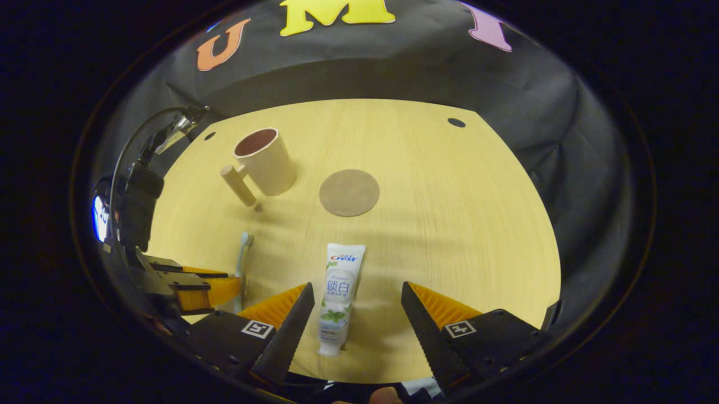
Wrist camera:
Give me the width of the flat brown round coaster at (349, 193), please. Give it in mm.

About 86 mm across.

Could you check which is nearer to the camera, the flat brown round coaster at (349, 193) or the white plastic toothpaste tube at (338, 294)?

I'd say the white plastic toothpaste tube.

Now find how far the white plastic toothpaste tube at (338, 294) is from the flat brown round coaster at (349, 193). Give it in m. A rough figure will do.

Approximately 0.15 m.

